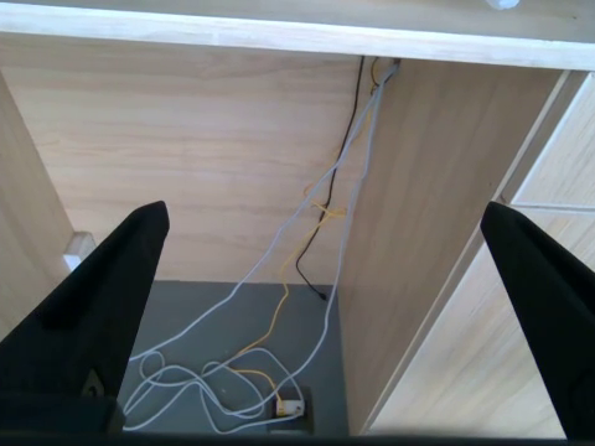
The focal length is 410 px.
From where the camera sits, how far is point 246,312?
1.33m

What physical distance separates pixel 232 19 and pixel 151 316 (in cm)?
125.5

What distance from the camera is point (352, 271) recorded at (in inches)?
45.25

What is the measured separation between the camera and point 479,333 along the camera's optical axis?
539 millimetres

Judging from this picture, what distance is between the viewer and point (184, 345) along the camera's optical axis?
1264 millimetres

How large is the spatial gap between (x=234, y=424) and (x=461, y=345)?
0.79 metres

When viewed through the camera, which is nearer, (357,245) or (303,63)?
(303,63)

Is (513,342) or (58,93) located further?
(58,93)

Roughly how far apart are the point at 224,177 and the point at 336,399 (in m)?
0.69

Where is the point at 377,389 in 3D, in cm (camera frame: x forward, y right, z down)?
(83.4, 16.3, 33.7)

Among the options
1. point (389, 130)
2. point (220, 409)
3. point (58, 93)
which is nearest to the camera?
point (389, 130)

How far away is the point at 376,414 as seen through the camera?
852mm

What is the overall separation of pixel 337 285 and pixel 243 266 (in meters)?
0.32

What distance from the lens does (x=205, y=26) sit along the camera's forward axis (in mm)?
209

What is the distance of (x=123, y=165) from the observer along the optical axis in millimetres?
1073

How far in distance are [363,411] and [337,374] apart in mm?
282

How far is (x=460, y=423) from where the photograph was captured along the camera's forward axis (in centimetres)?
82.8

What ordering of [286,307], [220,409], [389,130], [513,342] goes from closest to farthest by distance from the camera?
[513,342]
[389,130]
[220,409]
[286,307]

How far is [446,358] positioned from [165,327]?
941mm

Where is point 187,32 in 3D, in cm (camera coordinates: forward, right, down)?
(21.1, -5.4, -9.4)

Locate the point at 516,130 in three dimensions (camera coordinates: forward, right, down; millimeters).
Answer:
(370, 194, -81)

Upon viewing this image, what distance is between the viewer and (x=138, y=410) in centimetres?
114.8

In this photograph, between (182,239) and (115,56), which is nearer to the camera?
(115,56)
